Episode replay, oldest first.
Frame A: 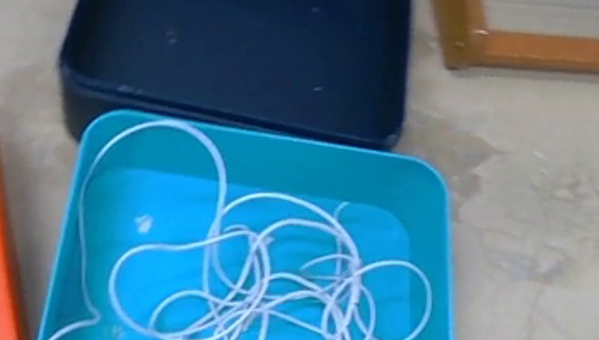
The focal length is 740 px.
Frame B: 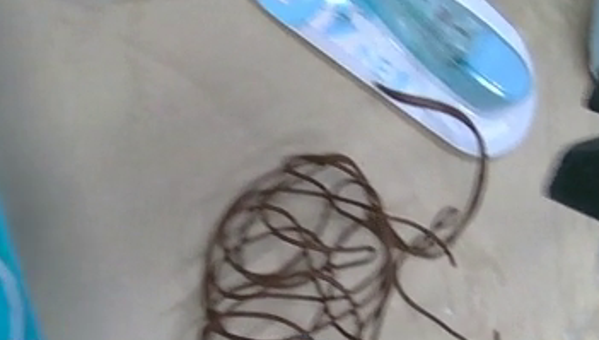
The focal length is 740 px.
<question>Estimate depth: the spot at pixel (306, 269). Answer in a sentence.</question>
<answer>The spot at pixel (306, 269) sits about 29.2 cm away.</answer>
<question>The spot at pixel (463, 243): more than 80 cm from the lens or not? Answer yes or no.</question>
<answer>no</answer>
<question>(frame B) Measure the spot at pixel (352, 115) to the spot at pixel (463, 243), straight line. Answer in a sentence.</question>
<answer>The distance is about 7.6 cm.</answer>
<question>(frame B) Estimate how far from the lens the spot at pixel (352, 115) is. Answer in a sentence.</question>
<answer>I'd estimate 31.7 cm.</answer>
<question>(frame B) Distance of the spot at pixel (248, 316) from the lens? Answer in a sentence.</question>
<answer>Its depth is about 27.7 cm.</answer>
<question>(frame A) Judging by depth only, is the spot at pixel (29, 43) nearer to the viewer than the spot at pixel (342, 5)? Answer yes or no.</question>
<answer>yes</answer>
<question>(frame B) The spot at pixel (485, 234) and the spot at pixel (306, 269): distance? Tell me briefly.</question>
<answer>~9.4 cm</answer>
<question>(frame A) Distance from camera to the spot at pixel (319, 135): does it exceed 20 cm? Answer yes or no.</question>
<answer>yes</answer>
